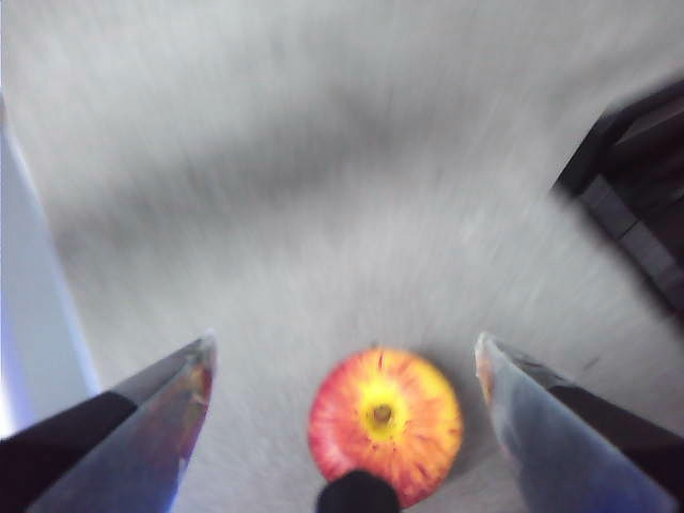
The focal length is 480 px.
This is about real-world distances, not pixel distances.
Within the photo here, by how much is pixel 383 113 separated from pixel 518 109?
94 mm

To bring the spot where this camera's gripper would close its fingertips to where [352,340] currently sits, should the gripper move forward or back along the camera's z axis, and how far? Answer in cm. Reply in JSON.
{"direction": "forward", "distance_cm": 14.7}

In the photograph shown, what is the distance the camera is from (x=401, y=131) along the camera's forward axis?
335 millimetres

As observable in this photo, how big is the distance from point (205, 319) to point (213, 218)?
6.8 cm

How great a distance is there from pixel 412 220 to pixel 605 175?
114 mm

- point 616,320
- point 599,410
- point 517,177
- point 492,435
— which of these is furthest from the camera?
point 517,177

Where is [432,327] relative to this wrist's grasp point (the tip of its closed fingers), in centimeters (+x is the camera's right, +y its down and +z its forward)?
(4.8, 1.6, 14.7)

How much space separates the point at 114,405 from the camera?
0.293ft

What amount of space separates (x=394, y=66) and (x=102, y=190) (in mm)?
226

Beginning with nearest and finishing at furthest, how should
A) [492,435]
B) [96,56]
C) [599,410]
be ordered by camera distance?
1. [599,410]
2. [492,435]
3. [96,56]

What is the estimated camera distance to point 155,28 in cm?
38.7

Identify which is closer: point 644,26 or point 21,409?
point 21,409

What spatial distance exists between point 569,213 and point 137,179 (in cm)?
28.7

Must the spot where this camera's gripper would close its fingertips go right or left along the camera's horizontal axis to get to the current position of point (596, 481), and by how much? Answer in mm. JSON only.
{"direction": "right", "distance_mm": 43}

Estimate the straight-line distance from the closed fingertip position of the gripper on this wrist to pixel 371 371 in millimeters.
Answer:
87

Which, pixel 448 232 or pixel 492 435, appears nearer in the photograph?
pixel 492 435

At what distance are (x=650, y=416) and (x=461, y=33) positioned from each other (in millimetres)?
288

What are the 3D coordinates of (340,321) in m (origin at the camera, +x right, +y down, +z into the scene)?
(-0.006, 0.039, 0.285)

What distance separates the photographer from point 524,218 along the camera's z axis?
0.999 feet

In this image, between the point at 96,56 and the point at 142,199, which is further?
the point at 96,56

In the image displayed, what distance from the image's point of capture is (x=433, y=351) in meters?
0.28

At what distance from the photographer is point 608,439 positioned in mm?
82

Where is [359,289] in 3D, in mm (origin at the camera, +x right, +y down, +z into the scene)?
(6, 21, 292)

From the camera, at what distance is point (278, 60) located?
36.7 cm

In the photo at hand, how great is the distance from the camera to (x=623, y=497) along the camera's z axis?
7.8 cm

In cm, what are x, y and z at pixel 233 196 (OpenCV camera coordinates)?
(-7.8, -4.0, 32.3)

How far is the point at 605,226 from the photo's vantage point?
289mm
